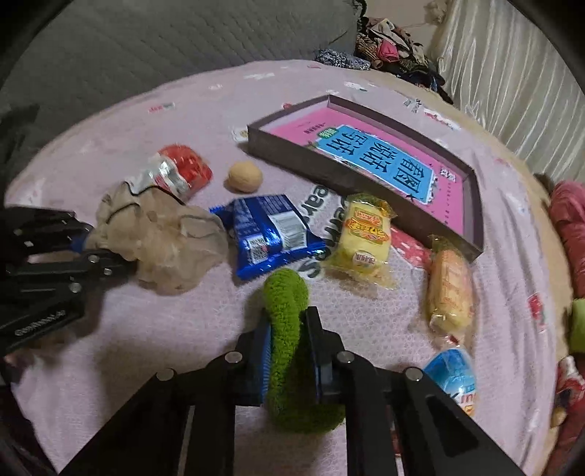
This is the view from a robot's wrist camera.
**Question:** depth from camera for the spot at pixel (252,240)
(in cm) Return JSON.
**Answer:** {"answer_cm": 15}

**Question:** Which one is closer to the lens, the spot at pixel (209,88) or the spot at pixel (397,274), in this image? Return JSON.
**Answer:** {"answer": "spot at pixel (397,274)"}

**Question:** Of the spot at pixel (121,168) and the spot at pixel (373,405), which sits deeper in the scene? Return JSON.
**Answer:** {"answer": "spot at pixel (121,168)"}

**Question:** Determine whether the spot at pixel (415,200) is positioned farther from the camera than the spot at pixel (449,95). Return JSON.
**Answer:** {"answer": false}

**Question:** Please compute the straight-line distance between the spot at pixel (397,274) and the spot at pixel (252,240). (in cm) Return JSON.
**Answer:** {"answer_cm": 12}

